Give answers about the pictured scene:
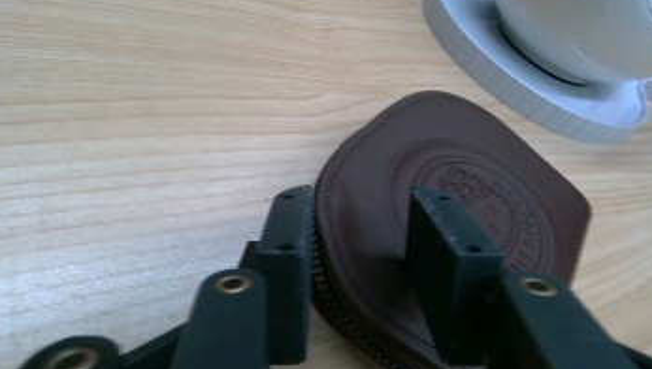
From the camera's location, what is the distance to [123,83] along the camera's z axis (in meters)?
0.144

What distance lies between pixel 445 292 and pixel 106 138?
11.1 cm

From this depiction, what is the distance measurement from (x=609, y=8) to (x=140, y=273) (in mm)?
234

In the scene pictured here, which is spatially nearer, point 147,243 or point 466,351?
point 466,351

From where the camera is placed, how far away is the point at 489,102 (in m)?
0.233

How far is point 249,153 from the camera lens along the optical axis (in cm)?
14.7

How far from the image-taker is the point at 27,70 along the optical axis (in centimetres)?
13.2

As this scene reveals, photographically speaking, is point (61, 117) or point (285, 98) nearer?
point (61, 117)

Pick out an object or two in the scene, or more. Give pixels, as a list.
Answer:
- pouch (477, 198)

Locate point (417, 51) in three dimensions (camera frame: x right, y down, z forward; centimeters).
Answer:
(5.2, -7.6, 23.8)

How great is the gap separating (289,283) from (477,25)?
9.39 inches

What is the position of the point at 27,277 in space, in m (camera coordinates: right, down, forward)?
(-0.073, 0.023, 0.097)

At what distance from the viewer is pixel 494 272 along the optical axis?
0.231ft

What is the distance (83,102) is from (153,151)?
28 millimetres

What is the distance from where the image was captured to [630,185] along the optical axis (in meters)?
0.236

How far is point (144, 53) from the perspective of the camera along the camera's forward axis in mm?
156

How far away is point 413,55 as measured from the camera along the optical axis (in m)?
0.233

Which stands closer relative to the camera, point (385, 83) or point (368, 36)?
point (385, 83)
